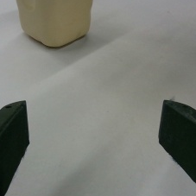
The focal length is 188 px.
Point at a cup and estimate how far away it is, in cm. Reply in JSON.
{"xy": [55, 16], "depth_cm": 22.1}
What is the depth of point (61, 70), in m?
0.231
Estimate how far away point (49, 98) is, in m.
0.199
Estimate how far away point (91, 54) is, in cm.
25.8
